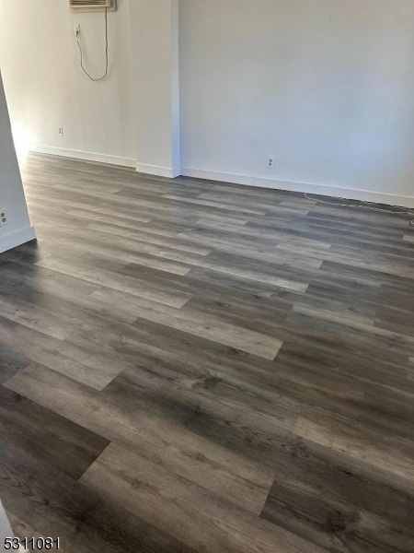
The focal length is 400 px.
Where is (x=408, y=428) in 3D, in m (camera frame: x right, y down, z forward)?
(0.78, 0.59, 1.55)

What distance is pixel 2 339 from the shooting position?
1.97 meters

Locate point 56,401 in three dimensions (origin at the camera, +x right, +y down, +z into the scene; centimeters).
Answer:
(-61, 51, 162)

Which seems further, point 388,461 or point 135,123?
point 135,123

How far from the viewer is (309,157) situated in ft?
13.5

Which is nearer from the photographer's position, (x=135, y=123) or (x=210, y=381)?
(x=210, y=381)

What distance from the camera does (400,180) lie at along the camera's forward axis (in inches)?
150

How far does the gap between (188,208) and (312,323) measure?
2.03m

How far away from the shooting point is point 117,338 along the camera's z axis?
6.53ft

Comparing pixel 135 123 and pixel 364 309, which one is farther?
pixel 135 123

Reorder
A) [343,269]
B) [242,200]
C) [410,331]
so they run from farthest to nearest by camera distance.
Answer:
[242,200], [343,269], [410,331]

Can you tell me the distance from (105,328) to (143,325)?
7.8 inches

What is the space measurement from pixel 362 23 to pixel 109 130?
3153mm

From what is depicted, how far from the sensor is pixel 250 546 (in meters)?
1.15

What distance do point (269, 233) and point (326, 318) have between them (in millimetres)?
1246

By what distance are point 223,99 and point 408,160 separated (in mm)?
1979

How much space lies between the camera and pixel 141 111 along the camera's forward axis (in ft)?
15.3

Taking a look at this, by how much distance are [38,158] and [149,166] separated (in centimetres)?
184

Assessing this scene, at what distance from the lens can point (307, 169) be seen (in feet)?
13.7

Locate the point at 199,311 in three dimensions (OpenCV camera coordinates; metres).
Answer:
(-0.04, 0.20, 2.23)

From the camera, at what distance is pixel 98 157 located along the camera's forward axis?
543 centimetres

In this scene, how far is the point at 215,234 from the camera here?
3.26 m

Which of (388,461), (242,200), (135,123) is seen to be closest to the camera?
(388,461)
